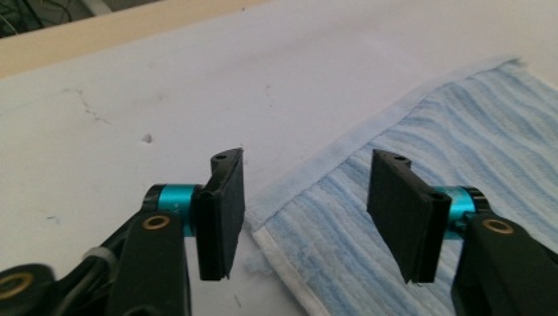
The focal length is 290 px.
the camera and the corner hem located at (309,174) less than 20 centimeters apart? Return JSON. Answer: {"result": true}
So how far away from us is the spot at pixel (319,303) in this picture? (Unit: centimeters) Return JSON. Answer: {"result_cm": 12.2}
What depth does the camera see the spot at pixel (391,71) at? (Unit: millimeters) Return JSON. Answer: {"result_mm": 211}
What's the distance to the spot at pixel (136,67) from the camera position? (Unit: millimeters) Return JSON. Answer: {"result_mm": 193}
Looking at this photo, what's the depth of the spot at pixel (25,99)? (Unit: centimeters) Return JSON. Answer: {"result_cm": 17.0}
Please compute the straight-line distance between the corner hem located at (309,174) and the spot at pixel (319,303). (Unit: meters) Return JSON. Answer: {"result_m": 0.064}
